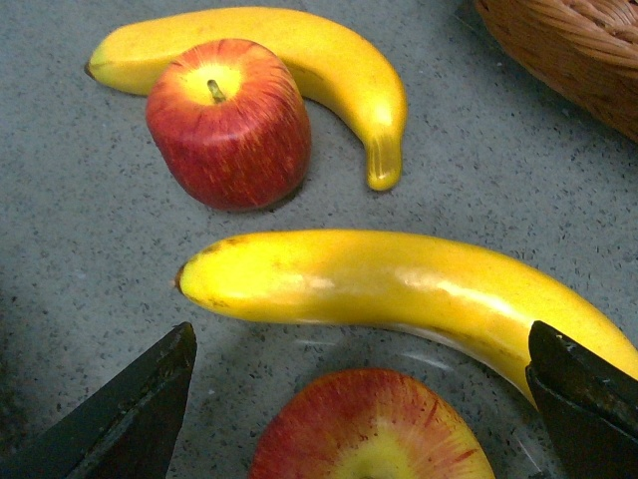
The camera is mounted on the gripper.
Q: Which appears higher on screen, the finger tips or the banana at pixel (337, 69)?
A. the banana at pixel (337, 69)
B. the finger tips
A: A. the banana at pixel (337, 69)
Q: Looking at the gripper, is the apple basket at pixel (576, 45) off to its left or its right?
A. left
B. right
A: B. right
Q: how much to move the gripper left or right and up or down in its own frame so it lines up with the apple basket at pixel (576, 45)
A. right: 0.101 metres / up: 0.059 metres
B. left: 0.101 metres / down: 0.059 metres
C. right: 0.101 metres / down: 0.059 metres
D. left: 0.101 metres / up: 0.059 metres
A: A. right: 0.101 metres / up: 0.059 metres
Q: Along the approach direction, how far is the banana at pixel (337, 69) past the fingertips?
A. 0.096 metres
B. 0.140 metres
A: B. 0.140 metres
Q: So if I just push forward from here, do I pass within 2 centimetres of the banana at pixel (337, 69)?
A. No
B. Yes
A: A. No
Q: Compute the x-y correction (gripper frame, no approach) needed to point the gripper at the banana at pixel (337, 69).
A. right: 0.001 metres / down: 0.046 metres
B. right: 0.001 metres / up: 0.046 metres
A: B. right: 0.001 metres / up: 0.046 metres
